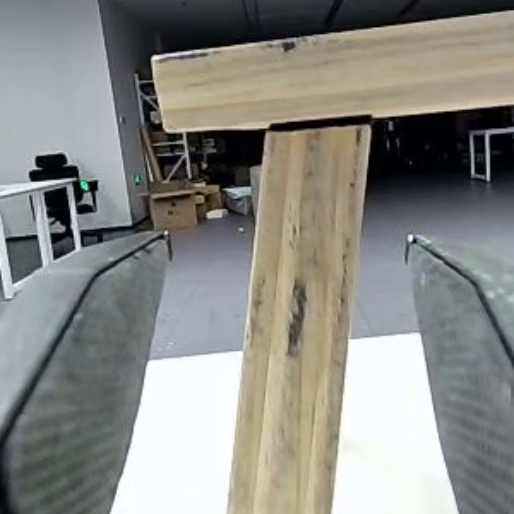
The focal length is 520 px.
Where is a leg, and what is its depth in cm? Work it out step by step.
Position in the image: (312, 170)
Opposite edges: (244, 362), (342, 372)
Size in the image = sqrt((342 - 244)**2 + (372 - 362)**2) = 99 px
Real size ~ 2.5 cm
Distance = focal length * real size / size in the image = 520 * 2.5 / 99 = 13.1 cm
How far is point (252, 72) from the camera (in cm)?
13.2
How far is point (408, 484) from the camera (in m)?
0.296
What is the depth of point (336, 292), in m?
0.132
